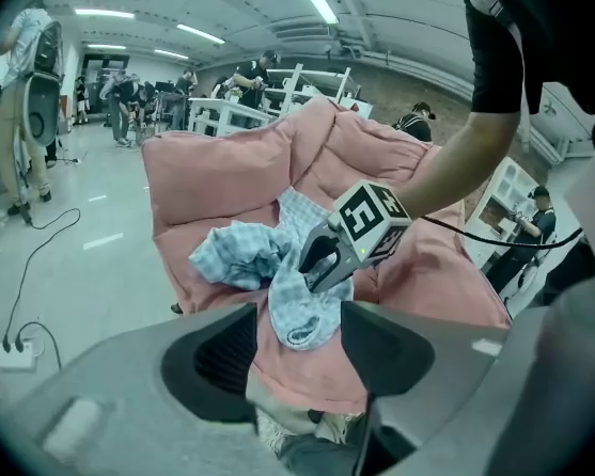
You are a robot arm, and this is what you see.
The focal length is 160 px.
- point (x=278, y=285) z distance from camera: 10 in
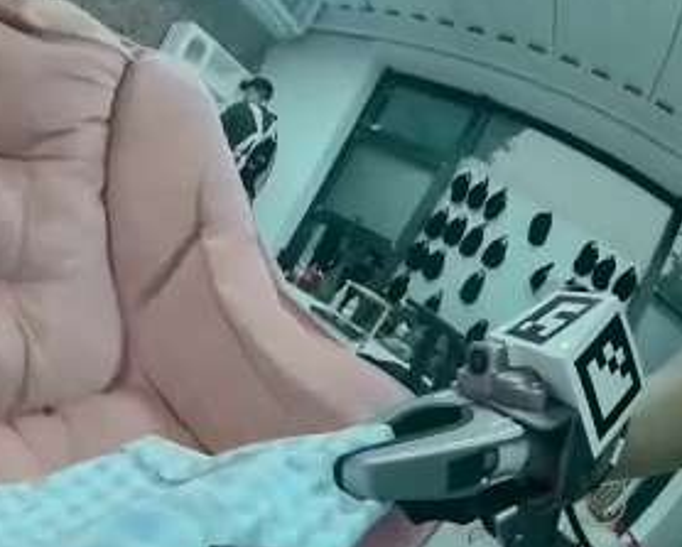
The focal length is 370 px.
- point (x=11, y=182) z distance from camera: 11 in
